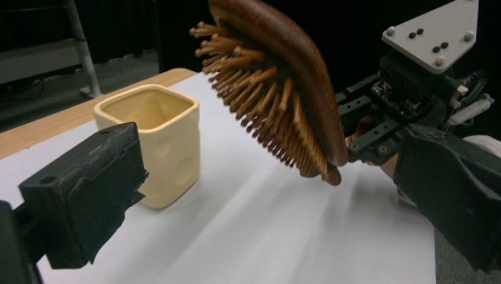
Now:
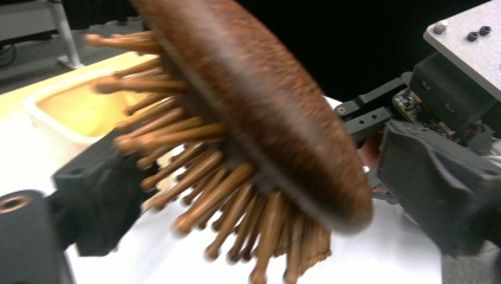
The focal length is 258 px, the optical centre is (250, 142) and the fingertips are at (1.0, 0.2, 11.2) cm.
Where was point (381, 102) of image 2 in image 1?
[362, 91]
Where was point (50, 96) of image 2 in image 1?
[109, 104]
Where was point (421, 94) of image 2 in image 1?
[390, 81]
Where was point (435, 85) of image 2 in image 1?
[395, 72]
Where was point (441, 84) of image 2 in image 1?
[399, 70]
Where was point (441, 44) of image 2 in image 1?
[393, 42]
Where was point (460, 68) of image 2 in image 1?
[407, 56]
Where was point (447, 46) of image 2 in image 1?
[397, 43]
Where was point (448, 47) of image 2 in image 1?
[397, 44]
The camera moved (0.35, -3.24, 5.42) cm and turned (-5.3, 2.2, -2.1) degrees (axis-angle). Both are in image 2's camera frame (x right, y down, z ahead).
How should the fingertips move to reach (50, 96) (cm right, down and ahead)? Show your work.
Same point in image 1: (109, 104)
Lens distortion: small
Corrected for the turn = (109, 104) rotated by (5.3, -2.2, 2.1) degrees = (95, 72)
Parallax in x = 95 - 50 = 45 px
Pixels from centre = 95 - 250 = -155 px
Depth = (focal length × move right - pixels from centre × move ahead) / parallax = (258 × 0.35 - (-155) × 5.42) / 45 = (90.3 - (-840.1)) / 45 = 930.4 / 45 = 20.7 cm
Right of the camera ≈ -16.3 cm
Down from the camera ≈ -3.7 cm
From the fingertips = (right, down, depth) - fingertips = (-16.3, -3.7, 20.7) - (1.0, 0.2, 11.2) = (-17.3, -3.9, 9.5) cm
Would the fingertips close on that exact spot? no
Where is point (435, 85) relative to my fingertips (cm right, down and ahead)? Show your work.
Same point in image 1: (395, 72)
Lens distortion: small
Corrected for the turn = (395, 72) rotated by (5.3, -2.2, 2.1) degrees = (389, 53)
Parallax in x = 389 - 435 = -46 px
Pixels from centre = 389 - 250 = 139 px
Depth = (focal length × move right - pixels from centre × move ahead) / parallax = (258 × 0.35 - 139 × 5.42) / (-46) = (90.3 - 753.38) / (-46) = -663.08 / (-46) = 14.4 cm
Right of the camera ≈ 10.5 cm
Down from the camera ≈ -3.2 cm
From the fingertips = (right, down, depth) - fingertips = (10.5, -3.2, 14.4) - (1.0, 0.2, 11.2) = (9.5, -3.4, 3.2) cm
Would the fingertips close on that exact spot? no
